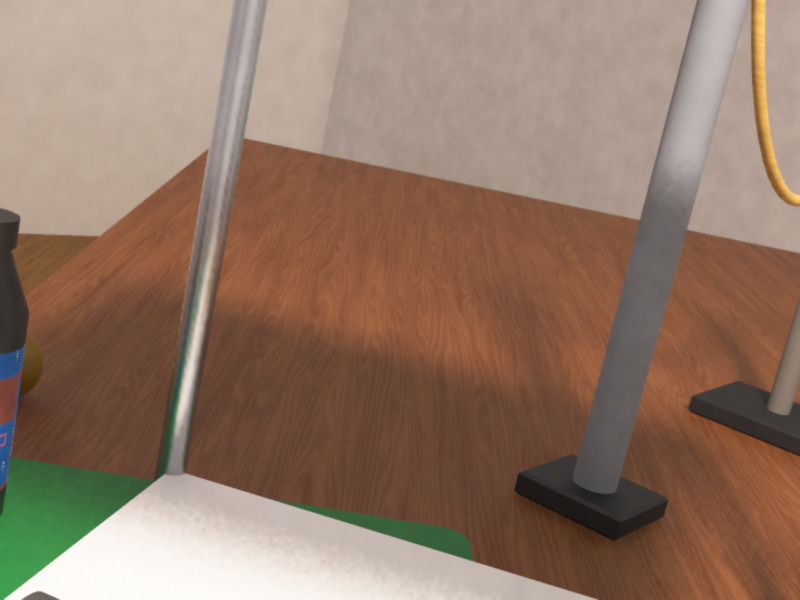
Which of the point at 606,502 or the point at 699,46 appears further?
the point at 606,502

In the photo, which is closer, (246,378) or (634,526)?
(634,526)

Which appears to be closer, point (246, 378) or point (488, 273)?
point (246, 378)

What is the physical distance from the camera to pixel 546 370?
0.99 meters

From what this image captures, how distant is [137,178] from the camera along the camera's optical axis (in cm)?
401.9

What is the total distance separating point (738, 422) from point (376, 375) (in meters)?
0.28

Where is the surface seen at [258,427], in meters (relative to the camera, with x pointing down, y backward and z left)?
(0.078, -0.747, 0.086)

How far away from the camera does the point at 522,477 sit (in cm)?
72.5

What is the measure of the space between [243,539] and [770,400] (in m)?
0.52

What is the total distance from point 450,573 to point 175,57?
11.697ft

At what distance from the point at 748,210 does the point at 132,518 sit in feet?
8.58

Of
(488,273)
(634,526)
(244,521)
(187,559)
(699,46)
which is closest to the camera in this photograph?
(187,559)

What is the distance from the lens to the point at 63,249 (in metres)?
3.76

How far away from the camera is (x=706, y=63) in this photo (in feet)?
2.15

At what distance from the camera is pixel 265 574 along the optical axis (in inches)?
21.97

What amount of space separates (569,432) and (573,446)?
0.03 metres

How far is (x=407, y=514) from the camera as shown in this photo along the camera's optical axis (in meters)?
0.67

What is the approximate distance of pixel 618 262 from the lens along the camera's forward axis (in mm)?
1498

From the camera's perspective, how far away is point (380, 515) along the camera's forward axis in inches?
26.07

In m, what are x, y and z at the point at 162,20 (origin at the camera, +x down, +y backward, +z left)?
(-0.887, -3.891, 0.754)

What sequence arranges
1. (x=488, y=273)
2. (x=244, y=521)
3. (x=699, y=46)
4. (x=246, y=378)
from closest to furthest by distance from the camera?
(x=244, y=521) → (x=699, y=46) → (x=246, y=378) → (x=488, y=273)

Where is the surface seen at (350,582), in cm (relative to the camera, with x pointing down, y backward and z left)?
(13.1, -56.7, 2.3)

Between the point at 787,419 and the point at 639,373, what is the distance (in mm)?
296
